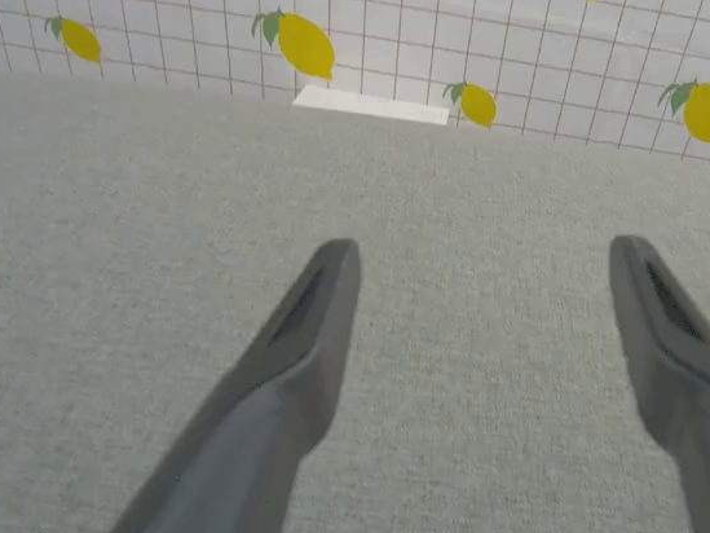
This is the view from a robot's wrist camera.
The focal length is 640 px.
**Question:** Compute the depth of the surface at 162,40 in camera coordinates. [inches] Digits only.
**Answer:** 34.9

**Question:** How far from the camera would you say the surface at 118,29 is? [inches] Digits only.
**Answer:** 35.1

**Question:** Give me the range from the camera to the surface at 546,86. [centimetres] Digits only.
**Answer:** 80.3

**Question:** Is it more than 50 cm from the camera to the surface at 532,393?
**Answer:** no

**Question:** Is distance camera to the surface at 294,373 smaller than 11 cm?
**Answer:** yes

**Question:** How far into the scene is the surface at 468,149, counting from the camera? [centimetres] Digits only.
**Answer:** 37.2

